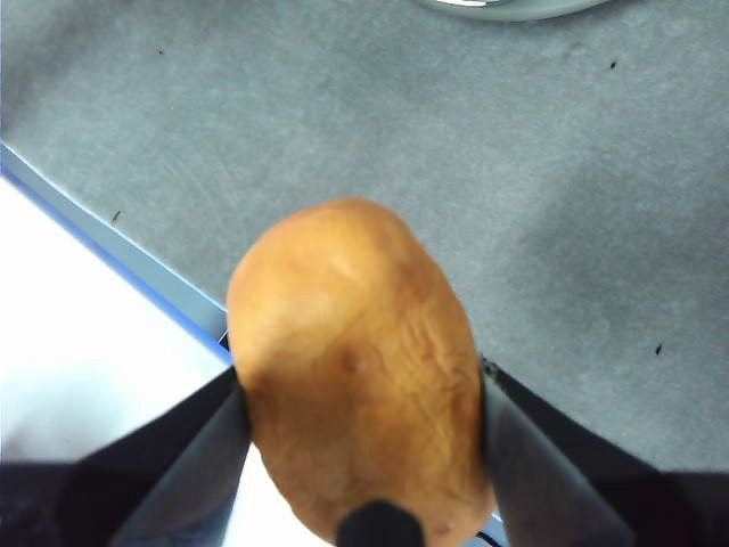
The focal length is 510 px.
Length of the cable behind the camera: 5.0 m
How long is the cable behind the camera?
The cable behind the camera is 5.0 m long.
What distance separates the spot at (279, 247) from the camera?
About 10.9 centimeters.
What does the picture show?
A lumpy orange-brown object is held between dark gripper fingers above a gray surface with a few dark specks, next to a bright white area.
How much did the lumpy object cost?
Can't tell from the photo.
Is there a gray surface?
Yes, there is.
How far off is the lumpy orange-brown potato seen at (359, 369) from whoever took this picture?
About 10.1 centimeters.
